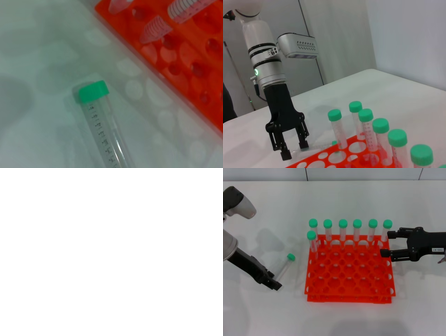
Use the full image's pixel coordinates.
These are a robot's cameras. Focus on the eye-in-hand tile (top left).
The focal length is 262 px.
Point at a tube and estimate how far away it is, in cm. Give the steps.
Position in the image: (102, 134)
Opposite edges: (91, 133), (117, 124)
Apparent span = √((117 - 91)² + (133 - 124)²) = 28 px
Actual span ≈ 2.2 cm
Depth = focal length · actual span / apparent span = 262 · 2.2 / 28 = 20.6 cm
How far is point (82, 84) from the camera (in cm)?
20.1
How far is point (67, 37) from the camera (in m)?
0.208
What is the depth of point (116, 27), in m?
0.218
